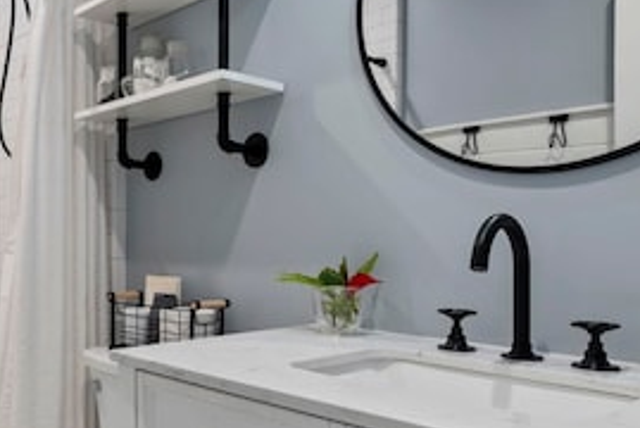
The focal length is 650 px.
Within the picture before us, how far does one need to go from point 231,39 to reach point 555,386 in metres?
1.17

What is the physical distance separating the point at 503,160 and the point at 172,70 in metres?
0.98

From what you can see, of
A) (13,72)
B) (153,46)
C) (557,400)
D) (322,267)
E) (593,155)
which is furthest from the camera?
(13,72)

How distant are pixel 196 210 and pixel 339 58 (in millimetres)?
610

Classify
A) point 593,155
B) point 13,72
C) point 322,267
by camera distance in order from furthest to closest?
point 13,72 → point 322,267 → point 593,155

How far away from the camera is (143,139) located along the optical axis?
2.06 m

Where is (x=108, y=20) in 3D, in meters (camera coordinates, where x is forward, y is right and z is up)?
(2.05, -0.69, 0.63)

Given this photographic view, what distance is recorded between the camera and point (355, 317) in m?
1.44

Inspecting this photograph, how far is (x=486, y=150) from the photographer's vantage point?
54.1 inches

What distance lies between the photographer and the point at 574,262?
127cm

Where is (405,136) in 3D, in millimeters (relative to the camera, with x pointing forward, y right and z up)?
(1476, 159, 160)

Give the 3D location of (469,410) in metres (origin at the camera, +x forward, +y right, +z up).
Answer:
(0.88, 0.17, -0.25)

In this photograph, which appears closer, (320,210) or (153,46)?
(320,210)

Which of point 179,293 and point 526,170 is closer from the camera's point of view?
point 526,170

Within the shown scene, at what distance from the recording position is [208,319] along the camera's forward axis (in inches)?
65.8

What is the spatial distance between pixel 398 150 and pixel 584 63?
0.36 m

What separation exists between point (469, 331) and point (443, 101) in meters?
0.46

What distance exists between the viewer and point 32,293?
5.91 feet

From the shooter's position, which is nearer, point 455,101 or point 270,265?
point 455,101

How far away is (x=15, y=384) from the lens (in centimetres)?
174

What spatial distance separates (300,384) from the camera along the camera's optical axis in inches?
37.8

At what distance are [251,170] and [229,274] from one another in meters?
0.29

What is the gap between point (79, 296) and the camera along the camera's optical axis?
193 centimetres
